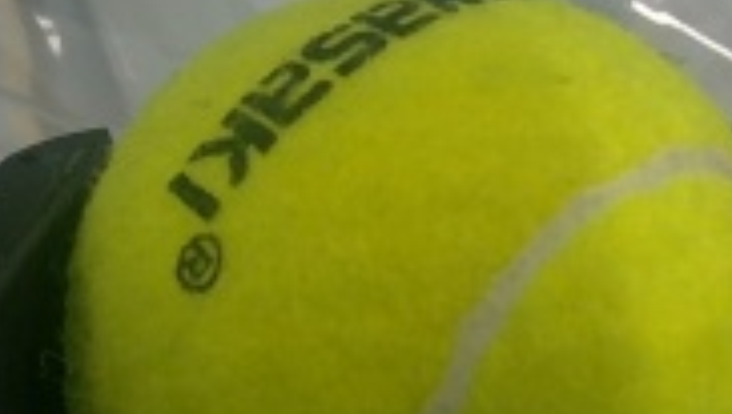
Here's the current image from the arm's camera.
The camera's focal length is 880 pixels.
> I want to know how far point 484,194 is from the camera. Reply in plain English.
The picture puts point 484,194 at a depth of 6.4 cm.
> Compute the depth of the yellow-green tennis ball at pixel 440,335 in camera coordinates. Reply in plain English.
The depth at the yellow-green tennis ball at pixel 440,335 is 6.2 cm.
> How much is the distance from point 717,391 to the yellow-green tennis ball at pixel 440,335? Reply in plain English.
From point 717,391 to the yellow-green tennis ball at pixel 440,335 it is 2.2 cm.
